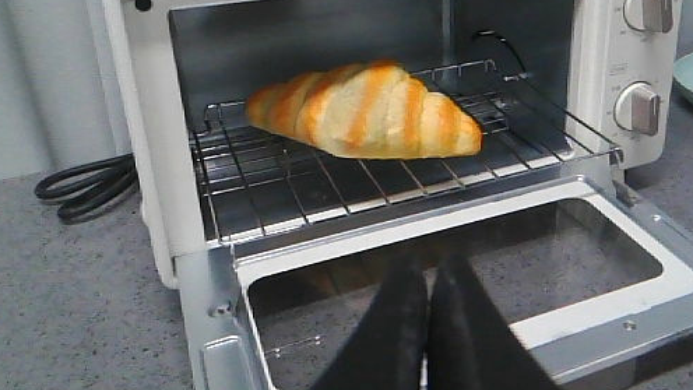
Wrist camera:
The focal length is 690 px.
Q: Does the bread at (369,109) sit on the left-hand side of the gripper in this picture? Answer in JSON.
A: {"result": true}
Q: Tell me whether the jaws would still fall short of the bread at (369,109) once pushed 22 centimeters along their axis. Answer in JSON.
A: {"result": true}
